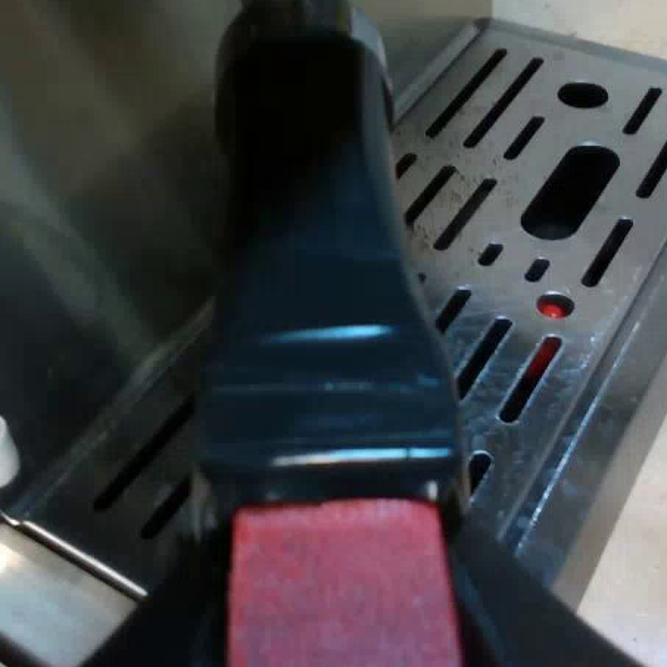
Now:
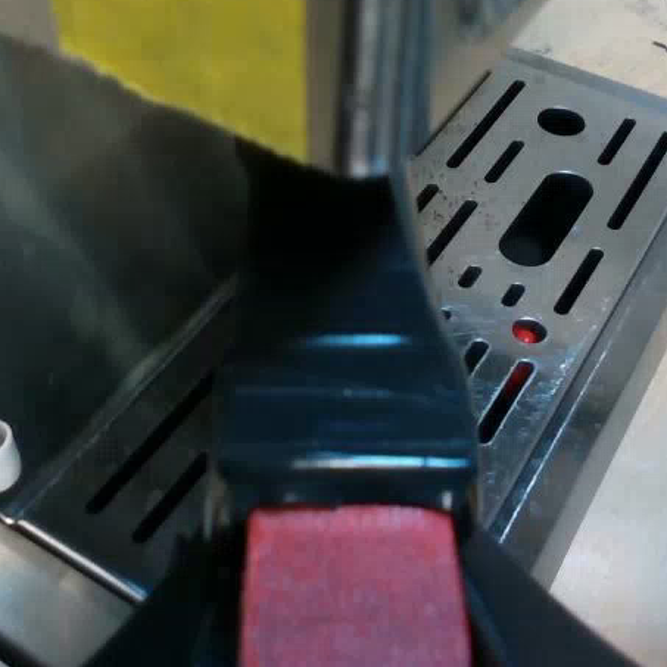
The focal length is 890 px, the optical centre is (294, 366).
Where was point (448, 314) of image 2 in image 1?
[467, 293]
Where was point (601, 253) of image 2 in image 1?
[630, 223]
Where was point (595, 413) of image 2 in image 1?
[631, 386]
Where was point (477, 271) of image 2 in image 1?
[498, 248]
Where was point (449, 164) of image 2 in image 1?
[466, 144]
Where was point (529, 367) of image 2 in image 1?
[556, 342]
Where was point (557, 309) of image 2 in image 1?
[584, 282]
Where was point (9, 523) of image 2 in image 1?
[14, 524]
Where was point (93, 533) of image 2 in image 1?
[100, 531]
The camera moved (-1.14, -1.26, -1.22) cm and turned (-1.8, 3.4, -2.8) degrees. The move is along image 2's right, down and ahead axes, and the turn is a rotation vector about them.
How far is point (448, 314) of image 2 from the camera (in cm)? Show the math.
Same point in image 1: (467, 293)
Lens distortion: small
Corrected for the turn = (467, 293) rotated by (1.8, -3.4, 2.8) degrees = (417, 273)
Parallax in y = 273 - 314 = -41 px
Pixels from centre = 273 - 366 = -93 px
Depth = (focal length * move down - pixels from centre * move ahead) / parallax = (890 * (-1.26) - (-93) * (-1.22)) / (-41) = (-1121.4 - 113.46) / (-41) = -1234.86 / (-41) = 30.1 cm
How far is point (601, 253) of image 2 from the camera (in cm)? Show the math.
Same point in image 1: (630, 223)
Lens distortion: small
Corrected for the turn = (630, 223) rotated by (1.8, -3.4, 2.8) degrees = (580, 213)
Parallax in y = 213 - 253 = -40 px
Pixels from centre = 213 - 366 = -153 px
Depth = (focal length * move down - pixels from centre * move ahead) / parallax = (890 * (-1.26) - (-153) * (-1.22)) / (-40) = (-1121.4 - 186.66) / (-40) = -1308.06 / (-40) = 32.7 cm
